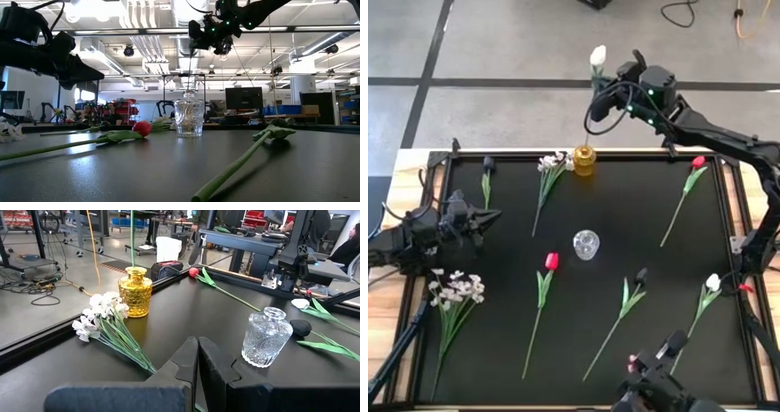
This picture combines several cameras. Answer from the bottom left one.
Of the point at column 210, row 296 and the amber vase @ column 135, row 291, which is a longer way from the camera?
the point at column 210, row 296
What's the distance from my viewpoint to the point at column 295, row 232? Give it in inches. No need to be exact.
22 inches
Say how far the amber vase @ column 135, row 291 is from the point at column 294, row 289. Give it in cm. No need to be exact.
58 centimetres
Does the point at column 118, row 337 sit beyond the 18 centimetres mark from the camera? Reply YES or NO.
YES
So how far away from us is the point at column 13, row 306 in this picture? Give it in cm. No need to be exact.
188 centimetres
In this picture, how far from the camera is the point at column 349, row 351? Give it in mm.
356 millimetres
